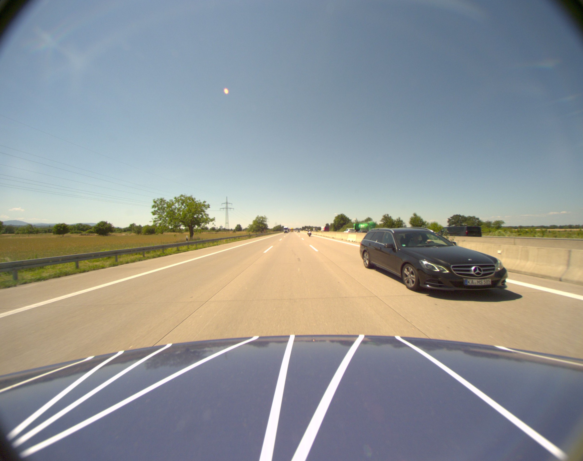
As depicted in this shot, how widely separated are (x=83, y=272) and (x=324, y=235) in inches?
1568

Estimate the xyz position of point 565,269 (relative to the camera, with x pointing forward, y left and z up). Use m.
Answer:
(5.28, -7.04, -0.94)

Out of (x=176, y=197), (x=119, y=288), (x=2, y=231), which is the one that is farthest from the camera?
(x=2, y=231)

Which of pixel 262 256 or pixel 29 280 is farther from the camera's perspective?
pixel 262 256

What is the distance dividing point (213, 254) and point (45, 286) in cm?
889

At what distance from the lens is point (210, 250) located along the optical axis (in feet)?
60.5

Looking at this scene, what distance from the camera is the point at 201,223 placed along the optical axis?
38.1m

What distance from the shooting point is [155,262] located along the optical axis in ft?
39.5

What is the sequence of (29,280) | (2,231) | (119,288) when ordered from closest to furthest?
(119,288), (29,280), (2,231)

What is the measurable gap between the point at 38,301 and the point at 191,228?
1405 inches

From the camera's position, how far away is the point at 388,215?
75686 millimetres

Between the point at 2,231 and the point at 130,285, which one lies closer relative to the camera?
the point at 130,285

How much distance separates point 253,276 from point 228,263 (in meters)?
3.75

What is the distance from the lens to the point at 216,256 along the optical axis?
44.7 feet

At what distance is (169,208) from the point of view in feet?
111

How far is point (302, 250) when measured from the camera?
1628 centimetres

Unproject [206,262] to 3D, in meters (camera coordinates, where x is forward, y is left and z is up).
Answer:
(11.37, 4.81, -1.64)

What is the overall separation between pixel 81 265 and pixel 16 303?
6783 mm

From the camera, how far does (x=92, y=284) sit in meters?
7.04

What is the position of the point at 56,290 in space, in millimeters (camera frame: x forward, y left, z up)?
(6415, 7404, -1809)

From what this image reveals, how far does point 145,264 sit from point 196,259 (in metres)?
2.59

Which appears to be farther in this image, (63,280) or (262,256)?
(262,256)

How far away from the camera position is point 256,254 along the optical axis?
46.4 feet
